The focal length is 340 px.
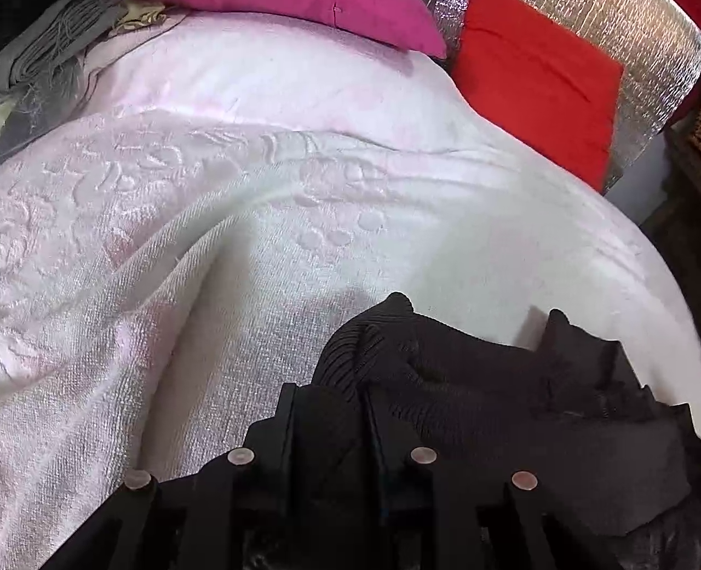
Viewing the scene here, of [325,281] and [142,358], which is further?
[325,281]

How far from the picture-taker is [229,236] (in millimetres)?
205

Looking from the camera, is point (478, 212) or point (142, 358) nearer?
point (142, 358)

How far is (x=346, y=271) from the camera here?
21.8cm

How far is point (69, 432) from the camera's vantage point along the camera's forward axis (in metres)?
0.109

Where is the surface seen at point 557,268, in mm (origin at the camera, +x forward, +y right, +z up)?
(297, 212, 20)

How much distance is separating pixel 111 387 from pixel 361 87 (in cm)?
37.3

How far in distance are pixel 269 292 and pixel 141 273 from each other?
7.8 centimetres

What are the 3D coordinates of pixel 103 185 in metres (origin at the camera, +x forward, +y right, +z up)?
(0.211, -0.198, 0.086)

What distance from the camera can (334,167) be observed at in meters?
0.281

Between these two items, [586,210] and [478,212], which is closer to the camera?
[478,212]

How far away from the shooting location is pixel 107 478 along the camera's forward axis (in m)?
0.101

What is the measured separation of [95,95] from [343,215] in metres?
0.382

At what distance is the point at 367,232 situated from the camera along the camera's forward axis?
0.244m

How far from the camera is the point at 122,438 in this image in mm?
116

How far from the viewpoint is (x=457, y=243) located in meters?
0.268

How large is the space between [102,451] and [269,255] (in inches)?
5.91
